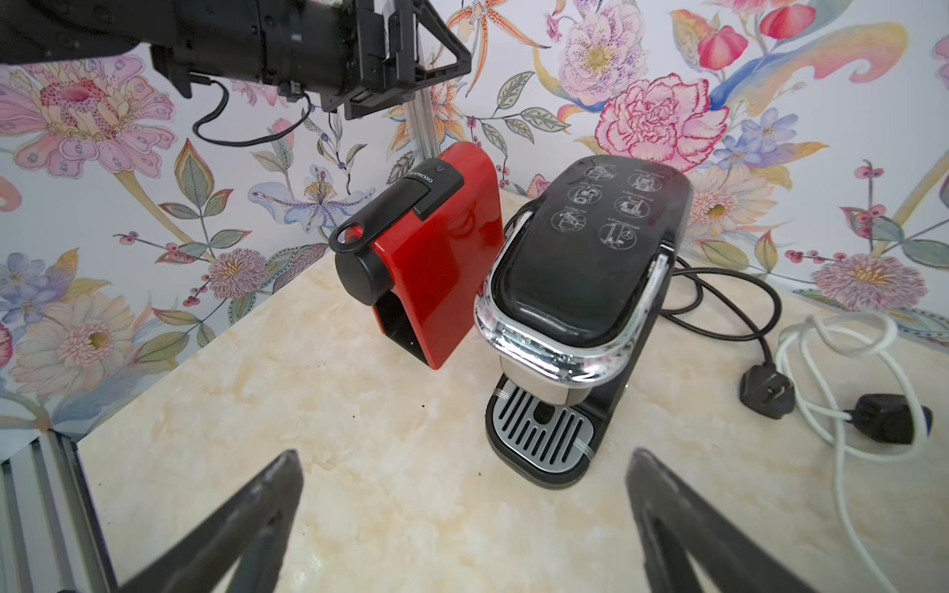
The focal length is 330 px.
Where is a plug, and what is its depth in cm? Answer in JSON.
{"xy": [766, 390], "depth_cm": 35.4}
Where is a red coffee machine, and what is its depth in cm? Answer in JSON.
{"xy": [416, 248], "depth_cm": 32.3}
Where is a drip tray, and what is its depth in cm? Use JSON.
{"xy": [545, 431], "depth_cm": 35.2}
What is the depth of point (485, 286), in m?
0.207
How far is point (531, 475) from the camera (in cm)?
33.0
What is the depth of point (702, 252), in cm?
52.1
